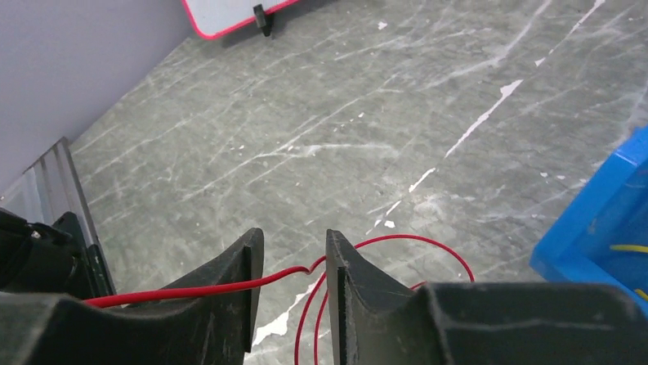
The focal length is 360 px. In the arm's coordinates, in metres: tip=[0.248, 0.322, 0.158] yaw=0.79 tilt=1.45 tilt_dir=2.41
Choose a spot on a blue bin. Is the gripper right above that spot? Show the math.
Blue bin: at (569, 250)
Spot straight below the gripper: (377, 319)
Offset right in the picture: about 0.119 m
Offset up in the picture: about 0.011 m
Picture right, in the arm's axes = (cos(yaw), sin(yaw)) = (cos(0.79), sin(0.79)) = (0.704, 0.710)
Picture up, in the arm's axes = (-sin(yaw), cos(yaw)) = (-0.710, 0.704)
Move = offset right * picture right + offset up * picture up = 0.119 * (0.704, 0.710) + 0.011 * (-0.710, 0.704) = (0.076, 0.092) m
Target = tip + move = (0.248, 0.322) + (0.076, 0.092) = (0.324, 0.414) m
Distance to move = sqrt(0.076^2 + 0.092^2) = 0.119 m
Lined up (within 0.02 m)? 0.119 >= 0.02, so no
